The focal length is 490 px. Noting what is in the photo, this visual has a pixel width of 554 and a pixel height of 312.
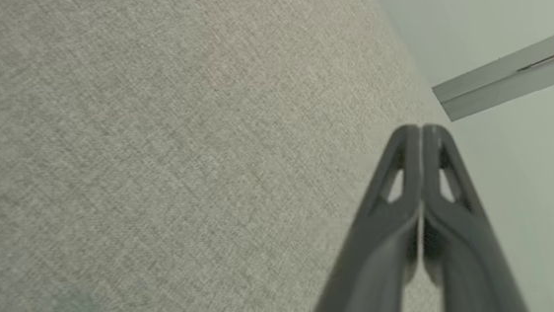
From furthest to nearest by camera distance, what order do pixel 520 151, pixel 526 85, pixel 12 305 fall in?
pixel 520 151 → pixel 526 85 → pixel 12 305

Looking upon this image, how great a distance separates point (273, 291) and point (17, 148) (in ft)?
0.349

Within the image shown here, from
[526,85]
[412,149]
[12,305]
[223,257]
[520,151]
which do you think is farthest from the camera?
[520,151]

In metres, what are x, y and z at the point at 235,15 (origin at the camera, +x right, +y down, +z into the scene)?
(-0.020, -0.070, 0.248)

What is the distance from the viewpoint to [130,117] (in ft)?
0.629

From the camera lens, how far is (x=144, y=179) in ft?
0.620

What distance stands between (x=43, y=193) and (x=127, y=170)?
0.027m

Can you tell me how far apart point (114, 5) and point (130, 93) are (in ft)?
0.119

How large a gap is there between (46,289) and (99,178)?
37 mm

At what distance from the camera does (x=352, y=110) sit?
0.296 m

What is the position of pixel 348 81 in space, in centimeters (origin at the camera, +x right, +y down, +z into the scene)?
(4.4, -4.7, 30.5)

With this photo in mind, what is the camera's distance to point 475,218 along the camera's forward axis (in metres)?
0.075

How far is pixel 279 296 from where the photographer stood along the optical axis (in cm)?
21.4

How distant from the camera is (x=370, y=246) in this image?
0.074 meters

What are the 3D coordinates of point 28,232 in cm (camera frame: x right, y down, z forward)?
(-6.9, 2.1, 16.1)

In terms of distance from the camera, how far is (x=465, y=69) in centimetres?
72.0

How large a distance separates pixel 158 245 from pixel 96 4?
0.091 m

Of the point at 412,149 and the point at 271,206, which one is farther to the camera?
the point at 271,206

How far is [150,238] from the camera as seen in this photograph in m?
0.185

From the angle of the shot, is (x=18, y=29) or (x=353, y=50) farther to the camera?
(x=353, y=50)

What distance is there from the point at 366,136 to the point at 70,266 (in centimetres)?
18.1

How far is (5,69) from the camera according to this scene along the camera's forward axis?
0.169 meters
